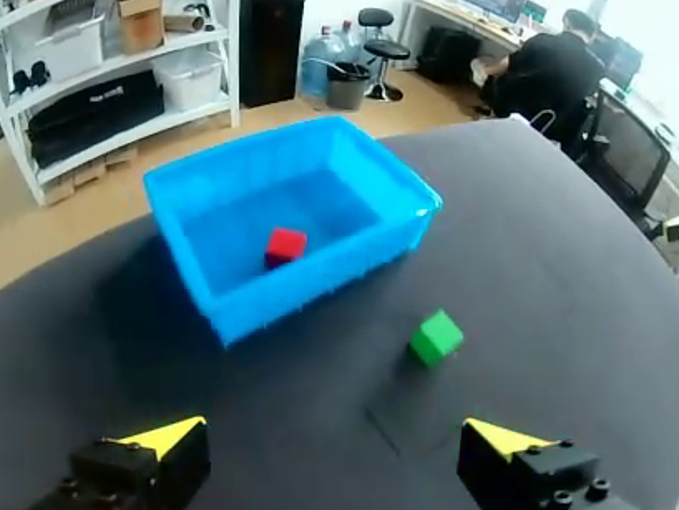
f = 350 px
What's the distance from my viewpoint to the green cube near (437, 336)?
around 267 mm
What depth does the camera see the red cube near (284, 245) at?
around 298 mm
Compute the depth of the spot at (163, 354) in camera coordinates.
around 252 mm
